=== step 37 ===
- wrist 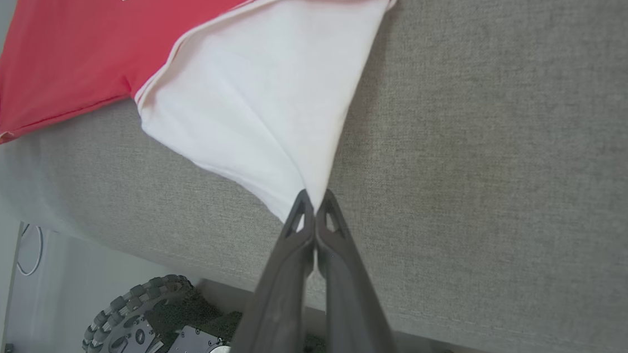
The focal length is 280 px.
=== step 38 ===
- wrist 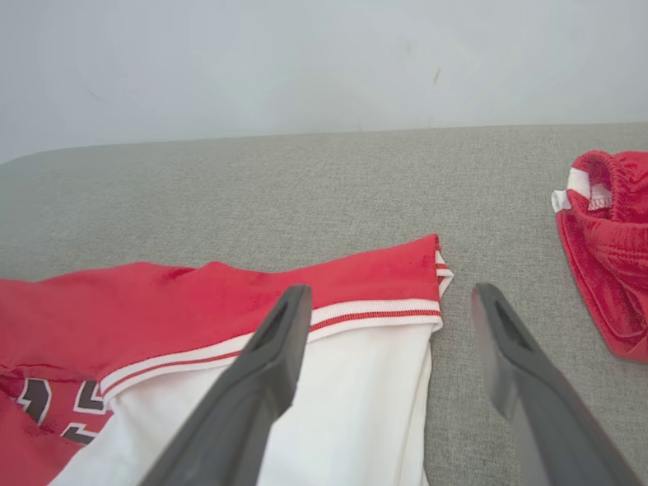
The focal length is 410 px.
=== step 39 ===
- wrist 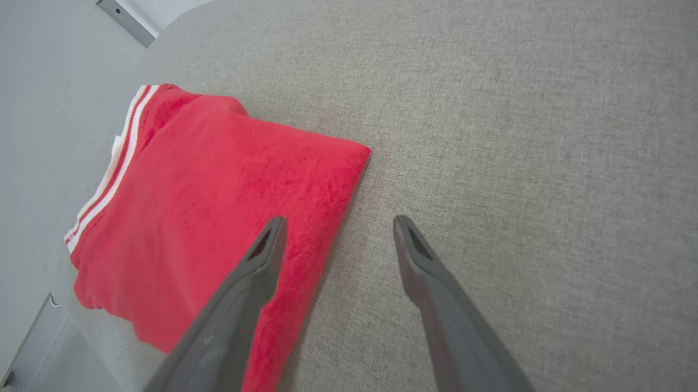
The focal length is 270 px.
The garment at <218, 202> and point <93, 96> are 0.856 metres apart.
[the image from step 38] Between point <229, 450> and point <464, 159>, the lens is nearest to point <229, 450>.
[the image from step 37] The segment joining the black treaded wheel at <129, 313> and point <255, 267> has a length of 0.364 metres.
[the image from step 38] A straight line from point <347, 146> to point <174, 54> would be 0.370 metres long.
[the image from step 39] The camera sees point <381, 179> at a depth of 0.150 metres.
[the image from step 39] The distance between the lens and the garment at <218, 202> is 0.149 metres.
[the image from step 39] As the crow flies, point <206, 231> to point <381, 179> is 0.100 metres.
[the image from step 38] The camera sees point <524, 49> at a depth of 0.435 metres.
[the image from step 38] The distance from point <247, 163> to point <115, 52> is 0.396 metres.
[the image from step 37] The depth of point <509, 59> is 0.104 metres.
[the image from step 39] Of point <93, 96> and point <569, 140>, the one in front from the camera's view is point <569, 140>.
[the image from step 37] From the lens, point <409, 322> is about 0.139 metres away.
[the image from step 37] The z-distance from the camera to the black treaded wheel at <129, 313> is 0.412 metres.
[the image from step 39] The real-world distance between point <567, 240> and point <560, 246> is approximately 0.004 metres.
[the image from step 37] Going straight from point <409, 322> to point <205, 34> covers 0.187 metres.
